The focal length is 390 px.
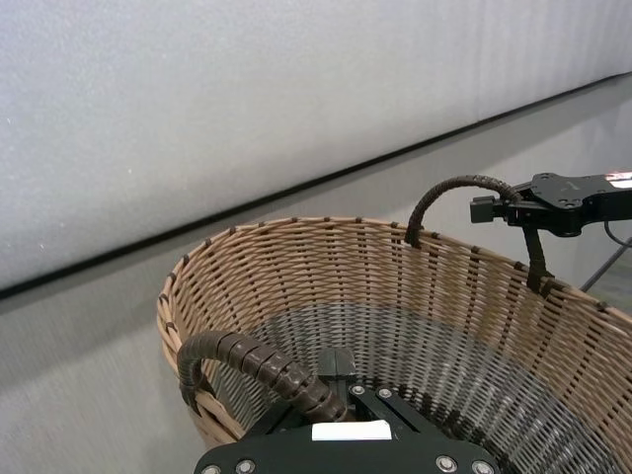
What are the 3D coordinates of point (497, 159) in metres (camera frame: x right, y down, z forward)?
(0.482, -0.212, 1.001)

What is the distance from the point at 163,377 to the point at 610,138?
5.903 feet

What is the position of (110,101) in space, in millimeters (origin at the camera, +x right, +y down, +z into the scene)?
(-216, -150, 412)

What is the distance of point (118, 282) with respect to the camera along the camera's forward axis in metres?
0.487

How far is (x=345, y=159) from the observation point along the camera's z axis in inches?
25.21

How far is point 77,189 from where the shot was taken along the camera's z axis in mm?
414

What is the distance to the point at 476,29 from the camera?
754mm

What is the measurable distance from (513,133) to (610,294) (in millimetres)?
1275

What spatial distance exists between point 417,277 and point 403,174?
371 mm

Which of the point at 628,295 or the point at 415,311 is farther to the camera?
the point at 628,295

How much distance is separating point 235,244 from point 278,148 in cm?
18.3

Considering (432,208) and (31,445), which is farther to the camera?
(432,208)

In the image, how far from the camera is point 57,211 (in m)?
0.408

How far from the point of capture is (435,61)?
710 mm

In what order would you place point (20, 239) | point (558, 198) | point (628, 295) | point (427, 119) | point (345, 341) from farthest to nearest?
point (628, 295) → point (427, 119) → point (345, 341) → point (20, 239) → point (558, 198)

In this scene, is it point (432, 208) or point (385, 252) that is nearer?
point (385, 252)

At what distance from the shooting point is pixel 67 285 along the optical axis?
452mm

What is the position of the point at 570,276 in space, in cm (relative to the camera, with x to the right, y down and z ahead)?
(108.0, 14.6, 160.4)

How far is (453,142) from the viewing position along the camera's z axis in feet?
2.810

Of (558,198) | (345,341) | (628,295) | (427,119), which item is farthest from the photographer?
(628,295)

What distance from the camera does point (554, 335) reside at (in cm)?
36.5

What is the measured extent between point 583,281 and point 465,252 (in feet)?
5.581

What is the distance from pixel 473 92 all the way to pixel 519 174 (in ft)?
1.321
